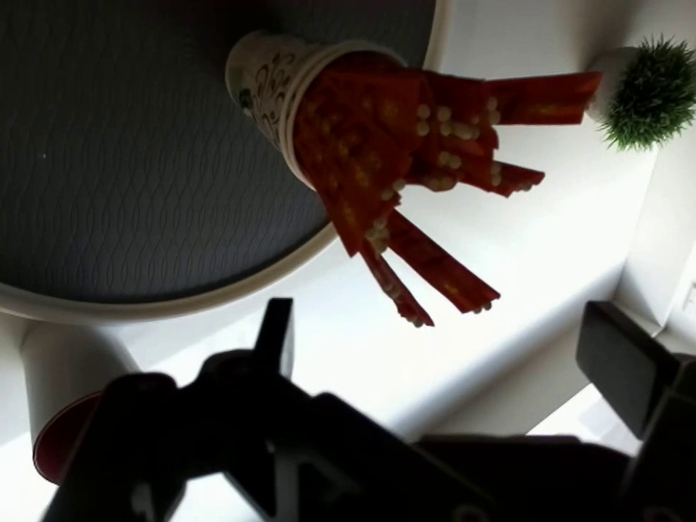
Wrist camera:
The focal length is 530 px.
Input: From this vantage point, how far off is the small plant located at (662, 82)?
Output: Roughly 56.9 centimeters.
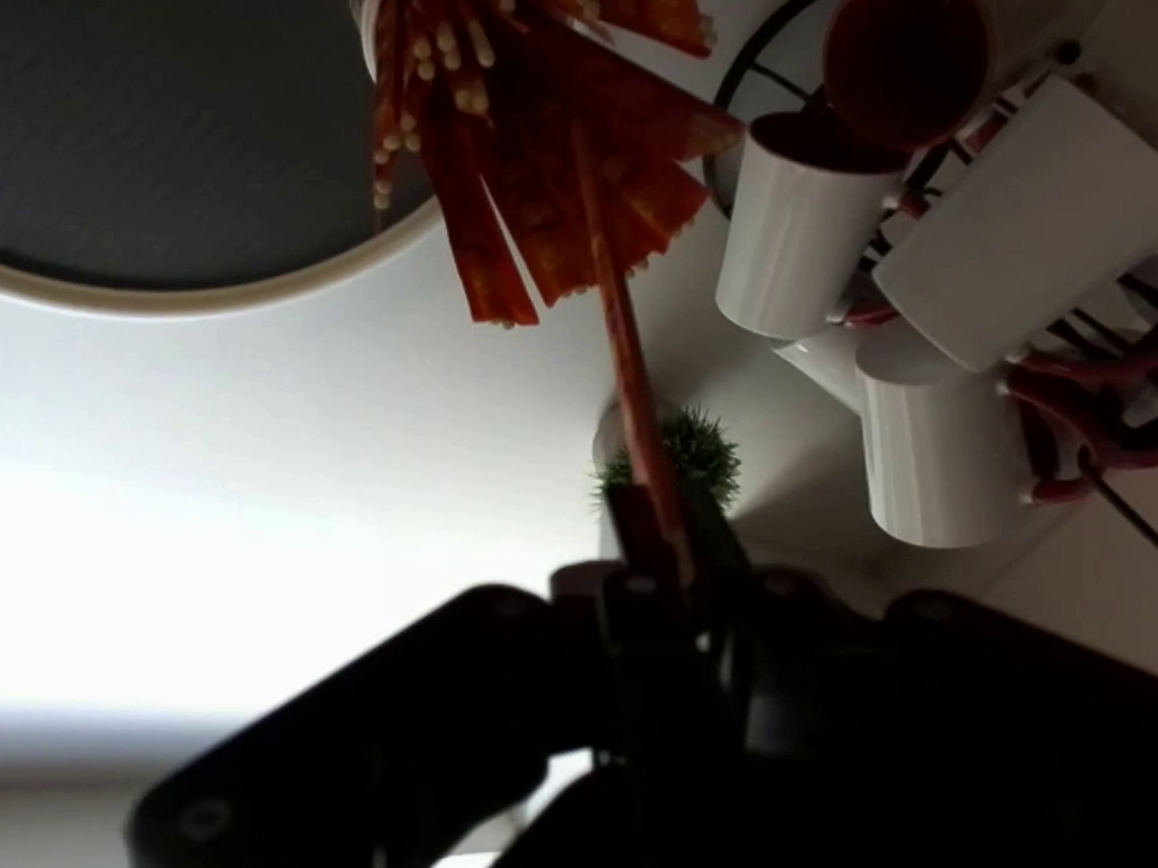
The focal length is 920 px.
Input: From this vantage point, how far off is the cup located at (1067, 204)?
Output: Roughly 39.7 centimeters.
